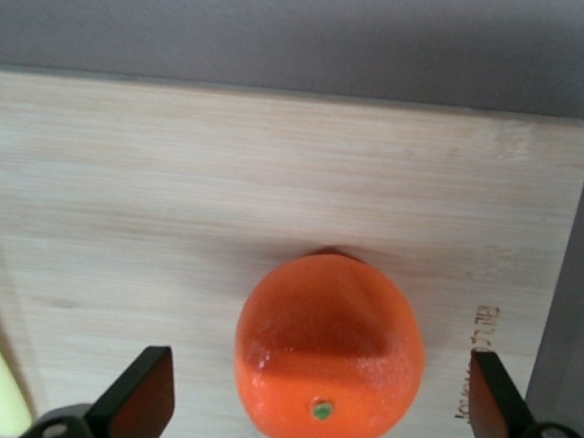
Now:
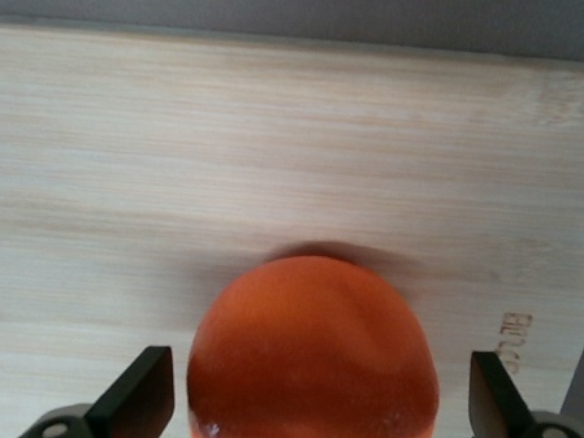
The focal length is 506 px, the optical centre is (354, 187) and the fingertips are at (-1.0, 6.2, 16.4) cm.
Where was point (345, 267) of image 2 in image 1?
[355, 262]
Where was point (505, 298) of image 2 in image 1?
[477, 293]
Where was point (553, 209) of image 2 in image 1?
[511, 222]
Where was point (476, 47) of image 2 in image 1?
[452, 102]
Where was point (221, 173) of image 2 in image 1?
[263, 191]
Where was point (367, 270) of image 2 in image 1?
[372, 269]
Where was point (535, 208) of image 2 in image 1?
[497, 221]
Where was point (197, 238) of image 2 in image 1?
[241, 241]
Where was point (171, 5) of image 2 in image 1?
[231, 68]
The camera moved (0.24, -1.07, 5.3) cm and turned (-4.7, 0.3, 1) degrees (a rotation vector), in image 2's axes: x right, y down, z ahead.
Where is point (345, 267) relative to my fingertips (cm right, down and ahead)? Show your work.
Same point in image 1: (355, 262)
Lens distortion: small
Without the rotation = (355, 262) rotated by (4.7, -0.3, -1) degrees = (353, 220)
Disparity in y = 220 − 267 = -47 px
Pixels from centre = 220 − 187 = 33 px
Depth = (focal length × move down − pixels from centre × move ahead) ÷ disparity = (506 × (-1.07) − 33 × 5.3) ÷ (-47) = (-541.42 − 174.9) ÷ (-47) = -716.32 ÷ (-47) = 15.2 cm
Right of the camera = (x − centre x) × depth ÷ focal length = (345 − 354) × 15.2 ÷ 506 = -0.3 cm
Down from the camera = (y − centre y) × depth ÷ focal length = (267 − 187) × 15.2 ÷ 506 = 2.4 cm
Offset = (right, down, depth) − fingertips = (-0.3, 2.4, 15.2) − (-1.0, 6.2, 16.4) = (0.7, -3.8, -1.2) cm
Would the fingertips close on that exact spot? no
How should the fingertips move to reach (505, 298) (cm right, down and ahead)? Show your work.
Same point in image 1: (477, 293)
Lens distortion: small
Without the rotation = (477, 293) rotated by (4.7, -0.3, -1) degrees = (474, 248)
Disparity in y = 248 − 298 = -50 px
Pixels from centre = 248 − 187 = 61 px
Depth = (focal length × move down − pixels from centre × move ahead) ÷ disparity = (506 × (-1.07) − 61 × 5.3) ÷ (-50) = (-541.42 − 323.3) ÷ (-50) = -864.72 ÷ (-50) = 17.3 cm
Right of the camera = (x − centre x) × depth ÷ focal length = (505 − 354) × 17.3 ÷ 506 = 5.2 cm
Down from the camera = (y − centre y) × depth ÷ focal length = (298 − 187) × 17.3 ÷ 506 = 3.8 cm
Offset = (right, down, depth) − fingertips = (5.2, 3.8, 17.3) − (-1.0, 6.2, 16.4) = (6.2, -2.4, 0.9) cm
Would the fingertips close on that exact spot? no
